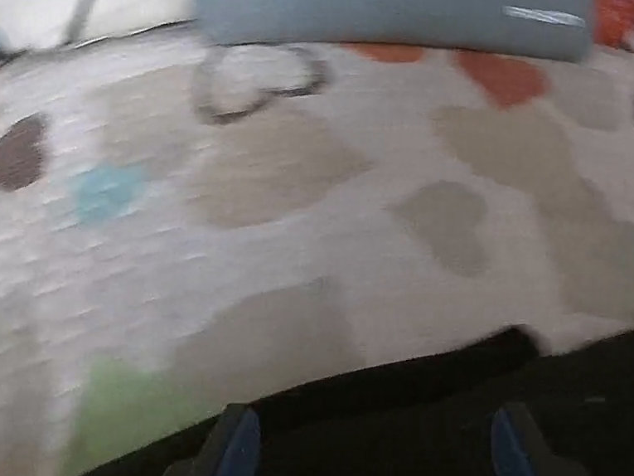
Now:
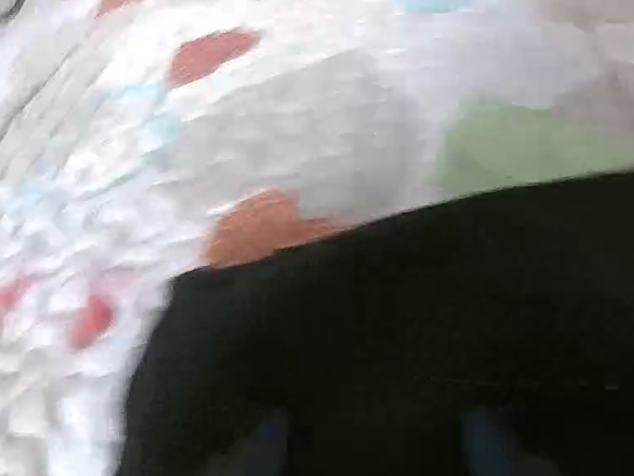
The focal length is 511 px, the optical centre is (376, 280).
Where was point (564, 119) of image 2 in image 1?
[176, 381]
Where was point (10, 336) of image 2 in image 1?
out of view
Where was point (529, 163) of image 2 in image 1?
[136, 444]
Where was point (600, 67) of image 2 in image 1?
[232, 294]
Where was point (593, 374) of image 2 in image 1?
out of view
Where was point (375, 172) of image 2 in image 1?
[23, 456]
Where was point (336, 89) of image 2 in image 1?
[1, 347]
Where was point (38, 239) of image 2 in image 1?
out of view
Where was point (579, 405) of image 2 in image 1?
out of view
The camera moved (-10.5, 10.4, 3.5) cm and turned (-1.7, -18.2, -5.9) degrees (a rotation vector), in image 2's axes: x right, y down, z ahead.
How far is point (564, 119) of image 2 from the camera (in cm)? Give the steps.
In image 1: (176, 381)
Lens distortion: too large to triangulate
Estimated depth: about 20.4 cm
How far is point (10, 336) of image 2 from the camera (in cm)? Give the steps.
In image 1: out of view, so can't triangulate
Estimated depth: about 15.4 cm
